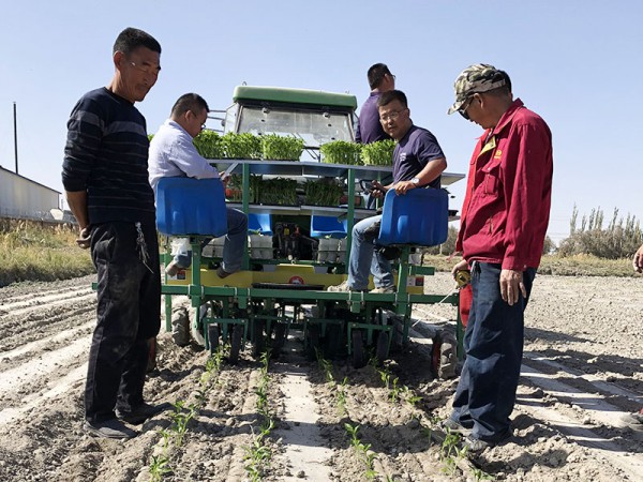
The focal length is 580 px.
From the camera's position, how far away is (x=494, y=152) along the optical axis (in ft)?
11.7

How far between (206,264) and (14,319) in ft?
14.0

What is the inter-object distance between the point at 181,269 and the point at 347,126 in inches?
153

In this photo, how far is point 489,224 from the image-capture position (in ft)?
11.7

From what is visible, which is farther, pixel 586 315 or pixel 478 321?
pixel 586 315

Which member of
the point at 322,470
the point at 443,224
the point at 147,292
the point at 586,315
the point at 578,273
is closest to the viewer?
the point at 322,470

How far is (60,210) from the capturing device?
174 feet

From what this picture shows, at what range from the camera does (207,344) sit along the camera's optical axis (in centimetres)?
599

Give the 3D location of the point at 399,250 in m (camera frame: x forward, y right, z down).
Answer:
(5.50, 0.73, 0.09)

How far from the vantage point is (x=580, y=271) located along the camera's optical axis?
26.7 metres

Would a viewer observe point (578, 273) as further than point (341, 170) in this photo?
Yes

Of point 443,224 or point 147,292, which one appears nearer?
point 147,292

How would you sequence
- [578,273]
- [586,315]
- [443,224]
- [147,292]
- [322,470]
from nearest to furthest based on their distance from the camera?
[322,470] < [147,292] < [443,224] < [586,315] < [578,273]

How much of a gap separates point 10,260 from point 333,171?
12.6 metres

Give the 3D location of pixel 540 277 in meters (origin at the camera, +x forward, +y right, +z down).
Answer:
(23.83, 8.97, 1.51)

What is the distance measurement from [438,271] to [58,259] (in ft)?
52.4

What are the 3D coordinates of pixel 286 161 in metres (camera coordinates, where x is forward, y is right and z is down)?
(5.79, -0.35, -0.79)

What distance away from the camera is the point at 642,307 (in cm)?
1344

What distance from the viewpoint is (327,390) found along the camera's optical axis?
5.04 m

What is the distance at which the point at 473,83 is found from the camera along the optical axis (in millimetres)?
3602

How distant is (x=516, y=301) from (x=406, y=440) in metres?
1.19

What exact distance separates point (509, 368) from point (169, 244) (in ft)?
15.0

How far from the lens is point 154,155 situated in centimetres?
494
